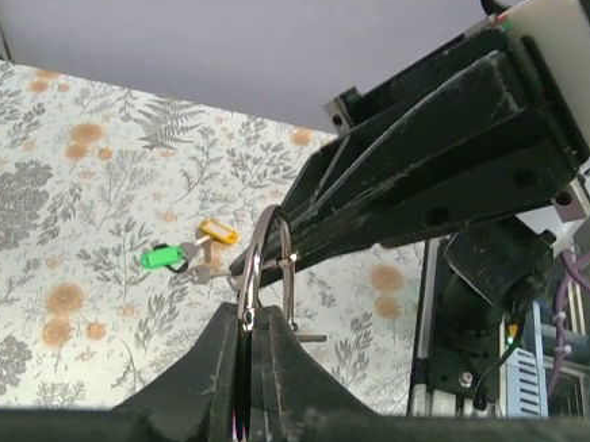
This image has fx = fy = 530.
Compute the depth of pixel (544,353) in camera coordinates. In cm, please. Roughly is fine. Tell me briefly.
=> Estimated at 57 centimetres.
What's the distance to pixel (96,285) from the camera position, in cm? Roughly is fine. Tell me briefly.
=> 55 centimetres, roughly.
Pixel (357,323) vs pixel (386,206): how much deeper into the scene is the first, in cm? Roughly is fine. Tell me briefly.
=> That's about 36 centimetres.
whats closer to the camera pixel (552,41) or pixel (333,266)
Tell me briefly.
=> Pixel (552,41) sits closer.
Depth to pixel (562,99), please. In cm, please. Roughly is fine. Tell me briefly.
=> About 19 centimetres.
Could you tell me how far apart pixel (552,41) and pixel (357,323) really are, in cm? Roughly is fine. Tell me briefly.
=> I'd say 42 centimetres.
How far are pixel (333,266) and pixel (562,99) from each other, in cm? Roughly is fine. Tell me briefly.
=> That's roughly 44 centimetres.
